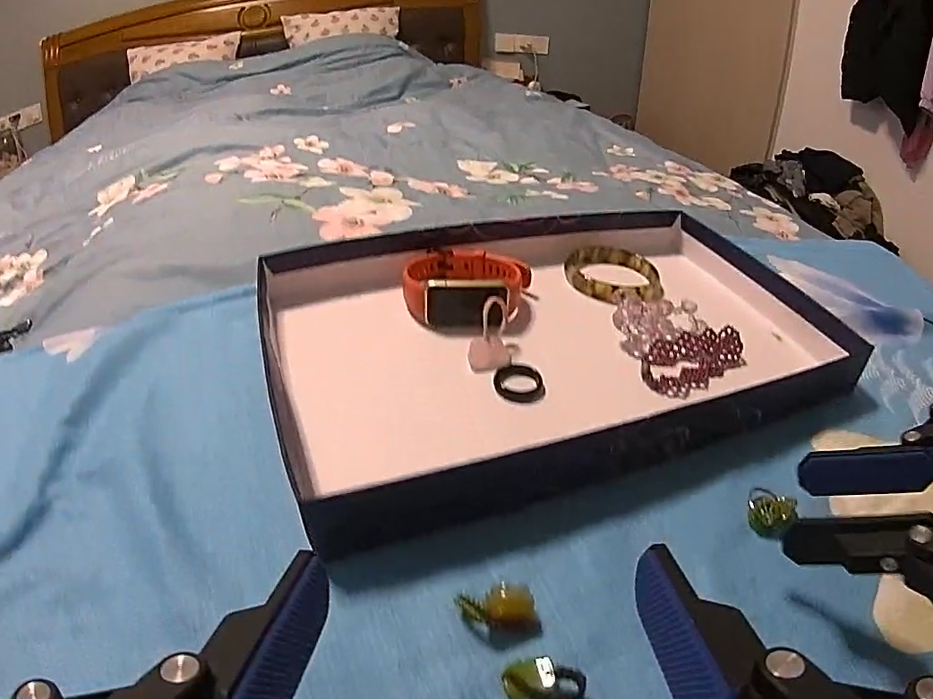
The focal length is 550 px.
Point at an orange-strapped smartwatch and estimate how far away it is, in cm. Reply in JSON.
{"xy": [448, 286], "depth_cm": 27.3}
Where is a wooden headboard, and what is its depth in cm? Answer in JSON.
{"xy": [84, 64], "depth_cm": 137.7}
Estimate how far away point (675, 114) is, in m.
2.160
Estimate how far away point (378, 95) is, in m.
1.418
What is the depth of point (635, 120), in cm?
245.1
